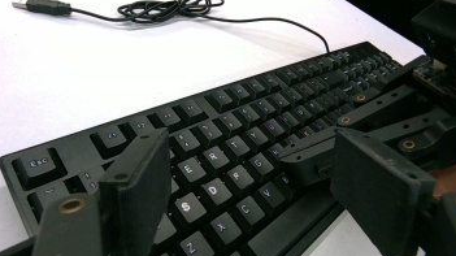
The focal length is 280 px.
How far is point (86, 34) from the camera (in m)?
0.255
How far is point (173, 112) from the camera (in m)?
0.189
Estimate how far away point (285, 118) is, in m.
0.221
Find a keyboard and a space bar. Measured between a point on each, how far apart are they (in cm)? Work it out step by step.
Keyboard: pixel (244, 220), depth ≈ 15.5 cm
Space bar: pixel (278, 237), depth ≈ 15.5 cm
Offset in the image plane ≈ 2.1 cm
Depth offset = 15.5 - 15.5 = 0.0 cm
Straight-line distance = √(offset in the image plane² + depth offset²) = √(2.1² + 0.0²) = 2.1 cm
